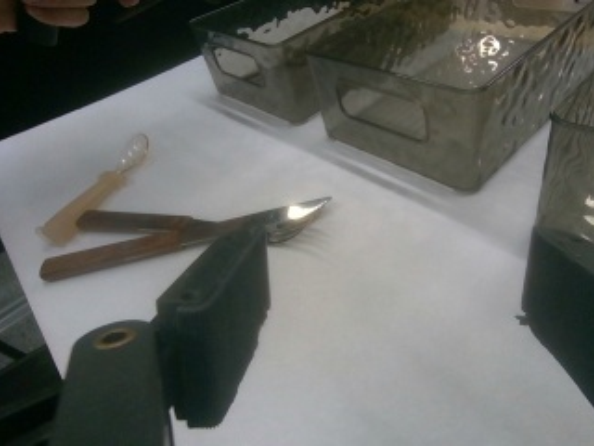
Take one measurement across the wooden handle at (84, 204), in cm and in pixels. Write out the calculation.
True span ~ 7.6 cm
Opposite edges: (49, 240), (116, 173)
Span in the image = sqrt((116 - 49)**2 + (240 - 173)**2) = 95 px
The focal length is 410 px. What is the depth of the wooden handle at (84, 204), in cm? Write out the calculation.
Distance from the camera = focal length * true span / span in the image = 410 * 7.6 / 95 = 32.8 cm
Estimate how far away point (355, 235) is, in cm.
26.5
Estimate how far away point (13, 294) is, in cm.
117.5
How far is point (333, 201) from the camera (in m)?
0.293
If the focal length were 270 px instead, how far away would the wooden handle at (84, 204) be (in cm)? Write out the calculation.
Distance from the camera = focal length * true span / span in the image = 270 * 7.6 / 95 = 21.6 cm
